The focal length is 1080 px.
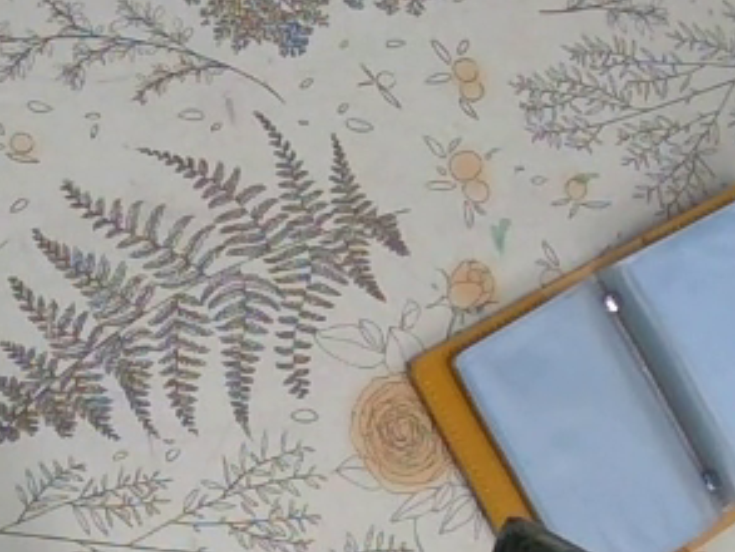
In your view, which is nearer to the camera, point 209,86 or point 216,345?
point 216,345

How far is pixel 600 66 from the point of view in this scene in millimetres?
432

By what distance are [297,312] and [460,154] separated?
0.086 meters

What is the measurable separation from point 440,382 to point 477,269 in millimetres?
45

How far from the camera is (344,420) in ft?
1.179

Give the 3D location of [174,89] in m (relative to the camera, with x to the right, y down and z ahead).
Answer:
(-0.067, -0.063, 0.371)

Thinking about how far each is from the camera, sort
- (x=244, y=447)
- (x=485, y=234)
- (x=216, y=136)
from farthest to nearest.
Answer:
(x=485, y=234), (x=216, y=136), (x=244, y=447)

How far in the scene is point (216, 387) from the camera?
0.347m

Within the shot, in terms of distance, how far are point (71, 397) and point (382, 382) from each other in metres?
0.104

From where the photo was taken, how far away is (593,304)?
39.3 centimetres

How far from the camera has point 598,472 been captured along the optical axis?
37.5 centimetres

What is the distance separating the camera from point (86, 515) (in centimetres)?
32.1

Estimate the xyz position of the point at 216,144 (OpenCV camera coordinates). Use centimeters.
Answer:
(-5.2, -4.4, 37.0)

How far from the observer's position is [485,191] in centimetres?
40.1

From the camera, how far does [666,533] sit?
377 millimetres

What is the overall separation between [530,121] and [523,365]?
0.094m

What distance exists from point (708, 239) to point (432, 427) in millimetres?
117

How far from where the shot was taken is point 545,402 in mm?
376

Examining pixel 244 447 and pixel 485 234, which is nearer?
pixel 244 447

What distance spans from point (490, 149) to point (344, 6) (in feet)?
0.238

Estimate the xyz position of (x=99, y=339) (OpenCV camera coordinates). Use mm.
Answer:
(-86, 20, 338)

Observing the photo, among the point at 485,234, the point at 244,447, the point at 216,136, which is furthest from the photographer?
the point at 485,234
